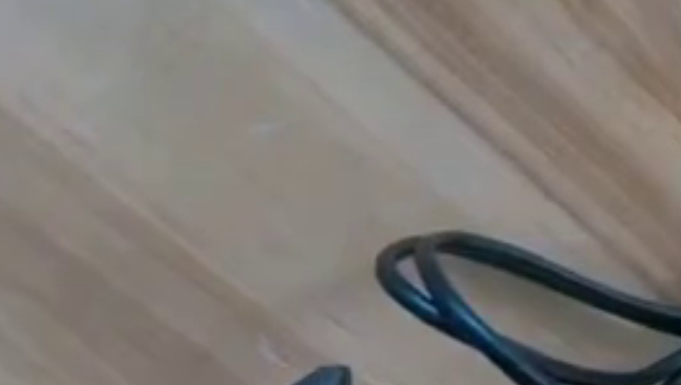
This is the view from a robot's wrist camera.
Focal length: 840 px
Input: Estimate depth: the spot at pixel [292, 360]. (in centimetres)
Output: 16.1
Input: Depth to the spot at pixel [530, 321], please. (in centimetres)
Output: 15.8
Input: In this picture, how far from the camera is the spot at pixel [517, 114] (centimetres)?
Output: 15.0
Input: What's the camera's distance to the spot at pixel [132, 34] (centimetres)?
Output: 14.8
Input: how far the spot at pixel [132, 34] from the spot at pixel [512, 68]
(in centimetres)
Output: 6.5
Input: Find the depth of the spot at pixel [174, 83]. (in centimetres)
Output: 15.0
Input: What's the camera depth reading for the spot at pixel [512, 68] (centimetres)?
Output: 14.8
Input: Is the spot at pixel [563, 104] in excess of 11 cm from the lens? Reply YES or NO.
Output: YES.
